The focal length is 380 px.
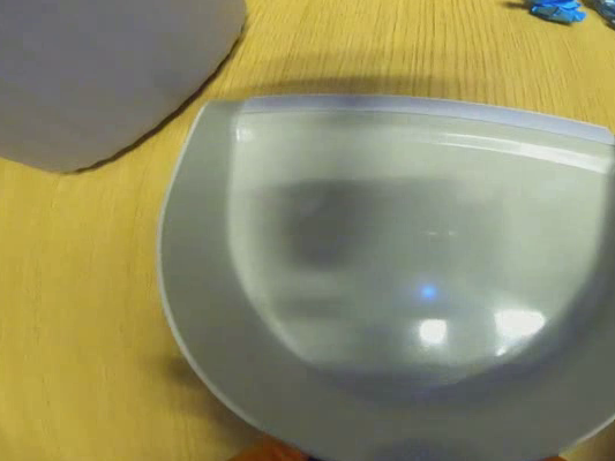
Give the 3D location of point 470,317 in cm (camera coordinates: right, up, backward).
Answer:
(6.5, -3.9, -13.4)

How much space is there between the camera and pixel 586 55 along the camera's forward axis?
153 millimetres

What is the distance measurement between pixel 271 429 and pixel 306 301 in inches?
2.49

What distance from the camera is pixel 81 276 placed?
0.194m

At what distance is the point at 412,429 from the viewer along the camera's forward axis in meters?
0.101

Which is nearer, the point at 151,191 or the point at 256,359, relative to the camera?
the point at 256,359

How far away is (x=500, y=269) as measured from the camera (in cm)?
13.5

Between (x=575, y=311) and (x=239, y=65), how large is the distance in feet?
0.746

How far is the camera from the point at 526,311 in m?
0.128

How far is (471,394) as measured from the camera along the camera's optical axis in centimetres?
11.4

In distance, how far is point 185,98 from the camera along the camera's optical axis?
0.187 metres

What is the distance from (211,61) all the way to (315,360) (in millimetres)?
181

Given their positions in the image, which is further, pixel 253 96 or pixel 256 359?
pixel 253 96

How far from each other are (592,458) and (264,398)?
0.160 m

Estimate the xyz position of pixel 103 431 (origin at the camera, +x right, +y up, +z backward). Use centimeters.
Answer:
(-13.6, -12.7, -17.0)

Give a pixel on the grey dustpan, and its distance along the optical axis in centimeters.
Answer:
(420, 270), 14.3 centimeters

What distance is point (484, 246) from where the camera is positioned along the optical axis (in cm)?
13.8
